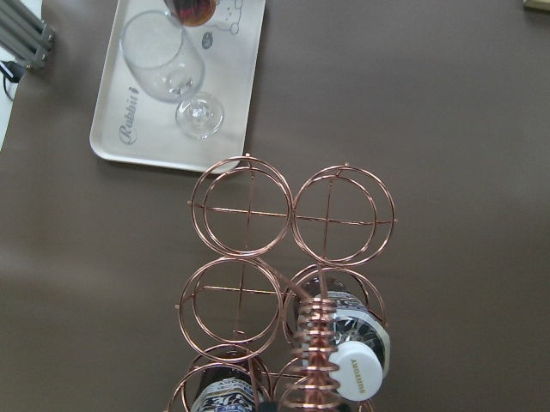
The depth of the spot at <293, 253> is 21.4 in.
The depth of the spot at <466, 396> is 20.5 in.
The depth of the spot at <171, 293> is 21.1 in.
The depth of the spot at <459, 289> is 21.1 in.
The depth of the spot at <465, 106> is 22.1 in.
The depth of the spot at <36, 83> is 22.6 in.
